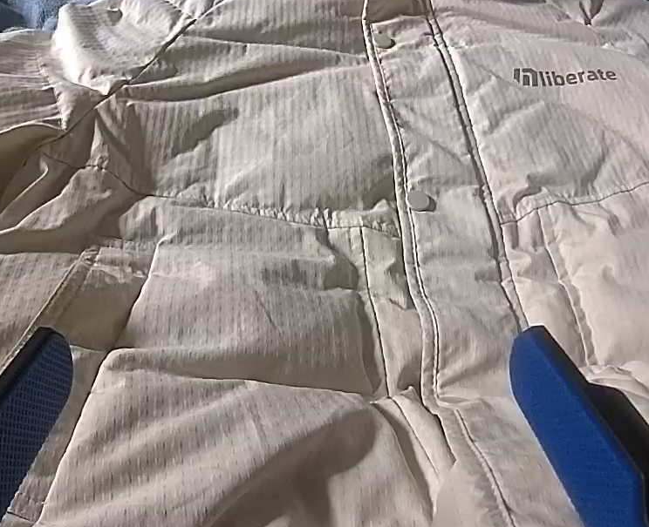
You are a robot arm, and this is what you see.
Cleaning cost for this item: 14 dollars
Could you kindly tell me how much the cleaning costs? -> 14 dollars
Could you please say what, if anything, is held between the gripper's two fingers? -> Nothing appears to be held.
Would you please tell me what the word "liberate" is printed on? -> The word "liberate" is printed on the front of a pale jacket.
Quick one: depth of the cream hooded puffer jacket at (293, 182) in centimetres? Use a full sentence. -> The distance between the camera and the cream hooded puffer jacket at (293, 182) comes out to 31.3cm.
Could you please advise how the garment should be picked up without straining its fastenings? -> Grip a fold of the fabric gently and lift slowly, rather than pulling on the snap buttons.
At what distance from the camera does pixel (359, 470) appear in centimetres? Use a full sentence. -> The photo places pixel (359, 470) at a depth of 17.5cm.
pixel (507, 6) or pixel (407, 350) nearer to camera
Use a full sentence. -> Of pixel (407, 350) and pixel (507, 6), the one nearer the lens is pixel (407, 350).
